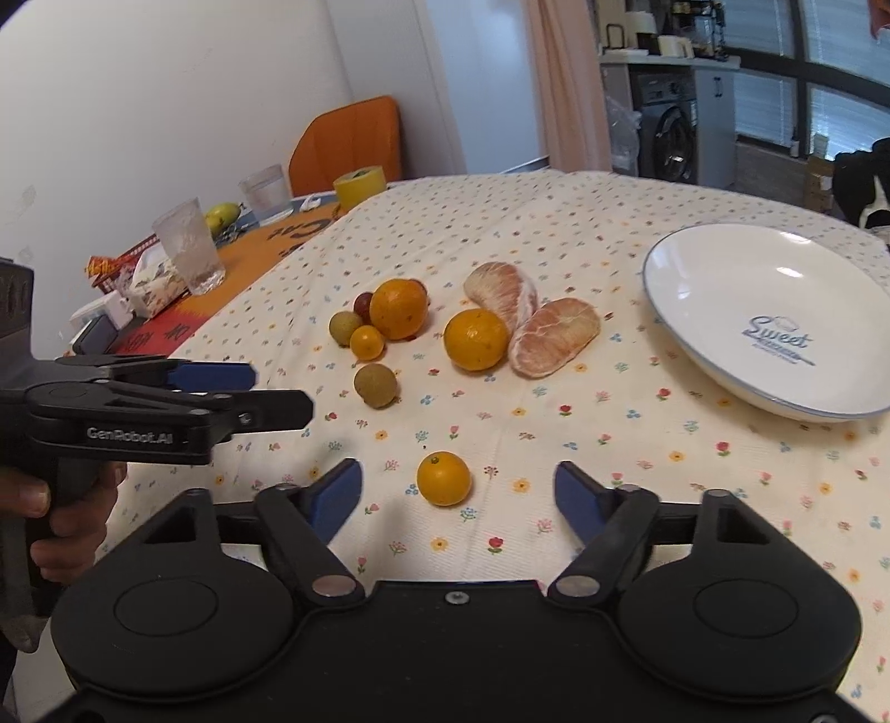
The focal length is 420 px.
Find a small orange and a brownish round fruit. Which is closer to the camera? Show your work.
Small orange: at (400, 302), depth ≈ 28.1 cm
Brownish round fruit: at (362, 302), depth ≈ 31.3 cm
Depths: 28.1 < 31.3
Closer: small orange
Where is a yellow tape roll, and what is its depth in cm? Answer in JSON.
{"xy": [356, 187], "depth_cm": 57.0}
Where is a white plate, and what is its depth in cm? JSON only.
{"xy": [777, 317], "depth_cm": 22.7}
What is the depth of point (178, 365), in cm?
20.7
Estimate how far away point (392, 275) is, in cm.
38.0
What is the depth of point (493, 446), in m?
0.21
